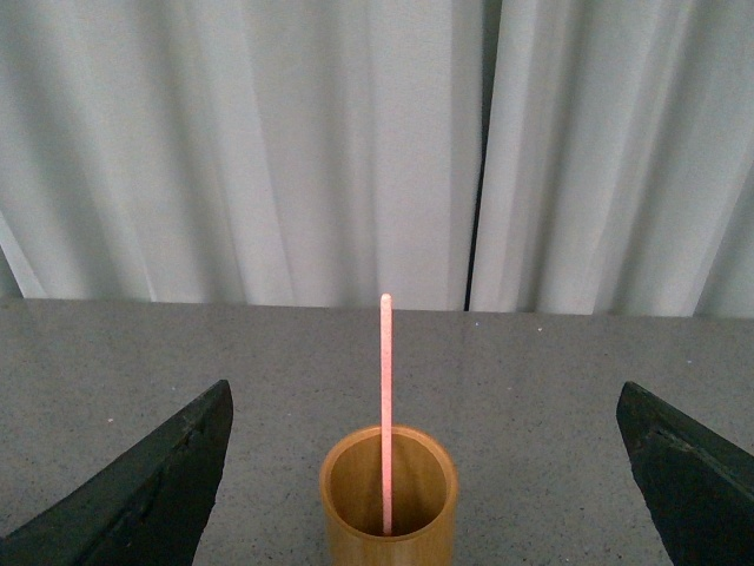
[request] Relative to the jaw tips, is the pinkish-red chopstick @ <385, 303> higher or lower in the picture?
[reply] higher
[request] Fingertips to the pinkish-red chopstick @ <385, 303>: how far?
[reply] approx. 0.192 m
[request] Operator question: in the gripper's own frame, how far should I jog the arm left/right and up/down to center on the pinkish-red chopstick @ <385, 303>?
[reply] 0.003 m to the left and 0.084 m down
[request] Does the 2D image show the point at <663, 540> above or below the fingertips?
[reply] below
